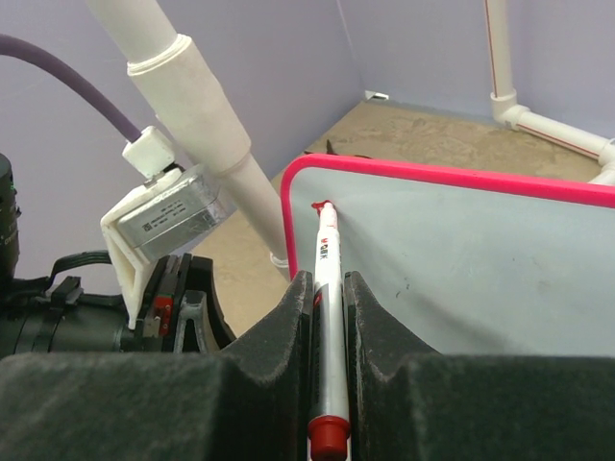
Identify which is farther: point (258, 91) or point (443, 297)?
point (258, 91)

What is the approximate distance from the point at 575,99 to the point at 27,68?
25.84 inches

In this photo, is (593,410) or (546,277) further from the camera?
(546,277)

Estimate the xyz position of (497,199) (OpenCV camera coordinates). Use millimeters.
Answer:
(69, -11, 147)

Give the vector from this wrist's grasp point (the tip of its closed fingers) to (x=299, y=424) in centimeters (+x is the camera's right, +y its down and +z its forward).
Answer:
(-1.0, 1.3, -6.1)

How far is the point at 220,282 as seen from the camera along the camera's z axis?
1.900 ft

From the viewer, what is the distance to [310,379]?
0.328 ft

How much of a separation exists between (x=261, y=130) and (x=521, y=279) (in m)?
0.592

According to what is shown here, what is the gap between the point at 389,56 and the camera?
0.714 m

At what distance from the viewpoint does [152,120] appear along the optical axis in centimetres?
57.9

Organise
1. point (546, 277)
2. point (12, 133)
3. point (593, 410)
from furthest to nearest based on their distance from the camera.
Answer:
point (12, 133)
point (546, 277)
point (593, 410)

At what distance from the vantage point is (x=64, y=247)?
0.557m

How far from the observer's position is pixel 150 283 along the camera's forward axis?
20.9 cm

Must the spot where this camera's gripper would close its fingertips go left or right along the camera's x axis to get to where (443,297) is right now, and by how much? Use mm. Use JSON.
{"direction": "right", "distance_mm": 52}

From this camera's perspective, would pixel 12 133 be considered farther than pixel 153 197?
Yes

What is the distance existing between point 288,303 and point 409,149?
1.795 feet

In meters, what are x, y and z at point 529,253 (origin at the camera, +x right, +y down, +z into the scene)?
(0.081, 0.008, 0.147)

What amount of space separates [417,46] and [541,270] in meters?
0.604

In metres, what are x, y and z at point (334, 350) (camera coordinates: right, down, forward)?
(0.007, 0.031, 0.107)

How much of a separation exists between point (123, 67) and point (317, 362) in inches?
21.43

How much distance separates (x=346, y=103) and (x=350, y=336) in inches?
29.25

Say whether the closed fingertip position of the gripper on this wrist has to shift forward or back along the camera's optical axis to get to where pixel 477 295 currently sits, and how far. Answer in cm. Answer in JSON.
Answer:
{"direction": "forward", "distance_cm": 2.0}

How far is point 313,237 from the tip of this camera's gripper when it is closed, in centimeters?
7.5

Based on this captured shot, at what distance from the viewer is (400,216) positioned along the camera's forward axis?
0.588 ft

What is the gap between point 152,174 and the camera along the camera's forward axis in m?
0.207

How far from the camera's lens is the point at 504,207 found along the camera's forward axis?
0.482ft

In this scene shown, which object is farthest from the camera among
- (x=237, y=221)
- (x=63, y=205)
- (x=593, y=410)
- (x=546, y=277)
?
(x=237, y=221)
